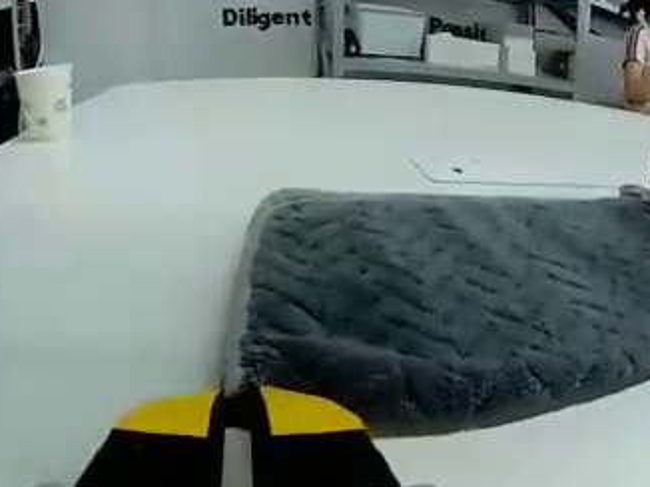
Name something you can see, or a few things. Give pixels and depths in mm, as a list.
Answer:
- flat white sheet [525, 168]: 381 mm
- paper cup [42, 100]: 371 mm
- grey textured towel [483, 304]: 163 mm
- white table [46, 284]: 174 mm

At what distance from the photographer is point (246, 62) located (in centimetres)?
236.1

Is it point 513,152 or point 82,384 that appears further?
point 513,152

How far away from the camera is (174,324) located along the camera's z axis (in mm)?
165

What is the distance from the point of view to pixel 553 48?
8.205ft

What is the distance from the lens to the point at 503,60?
2.264 meters

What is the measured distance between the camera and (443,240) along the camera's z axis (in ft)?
0.670

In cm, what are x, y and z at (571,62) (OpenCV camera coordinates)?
(187.4, -120.5, 248.7)

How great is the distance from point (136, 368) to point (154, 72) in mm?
2560

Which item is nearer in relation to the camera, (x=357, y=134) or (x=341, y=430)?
(x=341, y=430)

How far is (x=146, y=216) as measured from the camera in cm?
24.7

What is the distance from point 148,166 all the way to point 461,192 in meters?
0.258

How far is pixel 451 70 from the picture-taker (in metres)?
2.064

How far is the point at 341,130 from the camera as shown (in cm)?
46.0

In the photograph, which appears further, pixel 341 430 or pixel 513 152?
pixel 513 152

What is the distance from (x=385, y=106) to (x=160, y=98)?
1.195ft

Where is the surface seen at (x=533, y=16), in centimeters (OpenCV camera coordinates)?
(157.6, -150.4, 241.9)

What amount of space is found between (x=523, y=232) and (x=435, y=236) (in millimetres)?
55
